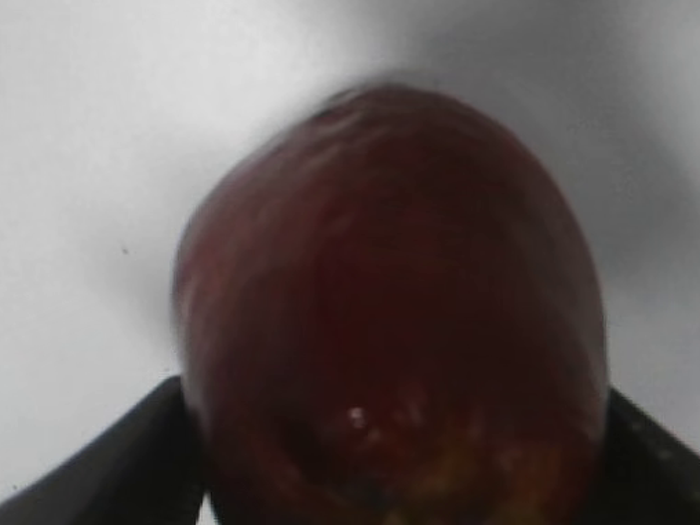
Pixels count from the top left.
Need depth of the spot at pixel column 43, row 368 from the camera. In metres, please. 0.158
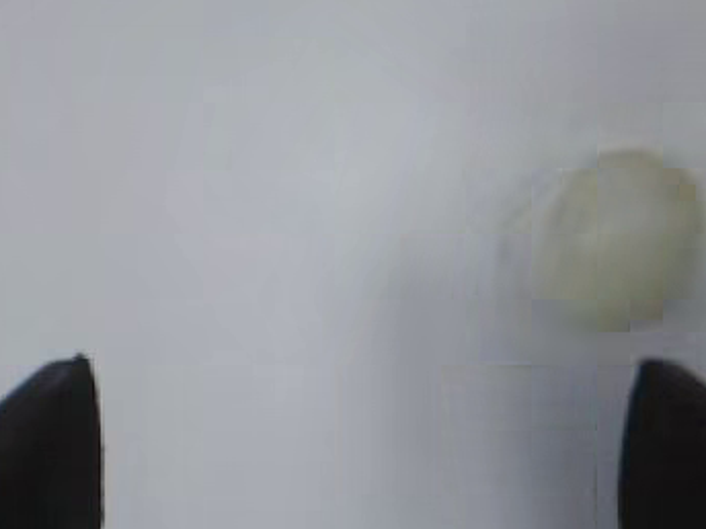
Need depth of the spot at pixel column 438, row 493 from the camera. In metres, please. 0.363
